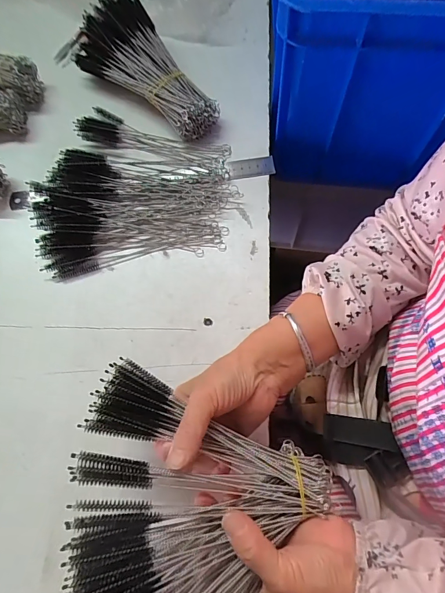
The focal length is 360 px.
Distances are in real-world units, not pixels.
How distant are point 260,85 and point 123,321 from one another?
1.436 ft

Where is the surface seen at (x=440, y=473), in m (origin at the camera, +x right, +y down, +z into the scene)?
(0.154, 0.125, 0.256)

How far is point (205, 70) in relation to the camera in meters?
0.565

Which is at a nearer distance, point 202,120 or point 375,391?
point 375,391

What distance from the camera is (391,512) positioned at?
330mm

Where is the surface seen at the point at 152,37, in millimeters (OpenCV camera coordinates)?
(-89, -328, 457)

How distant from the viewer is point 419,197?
291mm

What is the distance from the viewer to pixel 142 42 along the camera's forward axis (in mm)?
450

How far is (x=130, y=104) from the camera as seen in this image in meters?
0.487

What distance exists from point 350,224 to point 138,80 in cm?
41.7

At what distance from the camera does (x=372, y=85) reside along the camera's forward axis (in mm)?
379

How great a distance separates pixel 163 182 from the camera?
0.438 m

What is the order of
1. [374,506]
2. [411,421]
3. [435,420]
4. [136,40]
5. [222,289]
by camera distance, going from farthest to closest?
[136,40] → [222,289] → [374,506] → [411,421] → [435,420]

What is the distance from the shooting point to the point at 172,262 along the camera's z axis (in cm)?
41.6

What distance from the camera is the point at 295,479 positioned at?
0.945 feet

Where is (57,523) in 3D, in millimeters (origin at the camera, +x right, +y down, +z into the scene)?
(-153, 212, 337)

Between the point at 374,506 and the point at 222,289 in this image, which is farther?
the point at 222,289

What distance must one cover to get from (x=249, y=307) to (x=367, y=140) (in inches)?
10.58

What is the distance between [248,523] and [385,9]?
0.416 m

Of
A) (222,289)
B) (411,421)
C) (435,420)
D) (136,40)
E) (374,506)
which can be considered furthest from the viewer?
(136,40)

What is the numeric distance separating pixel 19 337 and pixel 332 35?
0.432m

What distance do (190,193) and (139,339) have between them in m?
0.181

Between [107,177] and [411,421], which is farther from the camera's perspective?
[107,177]
